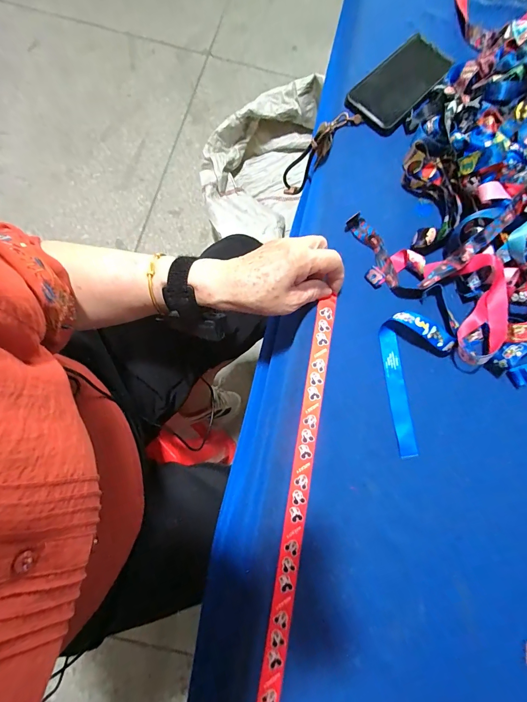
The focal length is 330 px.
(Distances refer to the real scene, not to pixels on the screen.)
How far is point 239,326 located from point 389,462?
29.1 cm

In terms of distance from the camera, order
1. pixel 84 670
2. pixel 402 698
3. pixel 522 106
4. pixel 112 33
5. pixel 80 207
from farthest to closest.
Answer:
pixel 112 33, pixel 80 207, pixel 84 670, pixel 522 106, pixel 402 698

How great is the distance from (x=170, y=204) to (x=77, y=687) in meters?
1.512

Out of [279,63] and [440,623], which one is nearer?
[440,623]

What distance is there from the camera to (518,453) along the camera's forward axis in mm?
373

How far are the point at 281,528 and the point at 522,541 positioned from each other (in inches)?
10.03

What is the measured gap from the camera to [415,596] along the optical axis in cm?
33.2

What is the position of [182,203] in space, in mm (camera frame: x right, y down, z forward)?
(-305, -555, 1234)

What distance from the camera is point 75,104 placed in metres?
1.296

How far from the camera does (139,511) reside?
40.1cm

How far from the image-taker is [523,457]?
0.372m

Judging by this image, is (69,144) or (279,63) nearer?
(69,144)

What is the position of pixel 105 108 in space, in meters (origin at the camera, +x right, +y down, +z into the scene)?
(-0.632, -0.971, 1.315)

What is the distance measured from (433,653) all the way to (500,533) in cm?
13.5

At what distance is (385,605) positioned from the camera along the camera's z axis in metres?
0.329

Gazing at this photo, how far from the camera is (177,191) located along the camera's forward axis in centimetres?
125.6

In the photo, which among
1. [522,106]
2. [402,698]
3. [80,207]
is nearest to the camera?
[402,698]

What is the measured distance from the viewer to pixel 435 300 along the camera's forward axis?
40.2 cm

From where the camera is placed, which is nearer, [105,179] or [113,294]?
[113,294]

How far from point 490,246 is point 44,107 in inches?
64.96

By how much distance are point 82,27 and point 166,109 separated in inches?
20.20

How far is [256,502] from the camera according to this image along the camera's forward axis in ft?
1.221

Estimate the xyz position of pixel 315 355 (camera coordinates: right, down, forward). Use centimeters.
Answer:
(5.9, 0.5, 37.4)
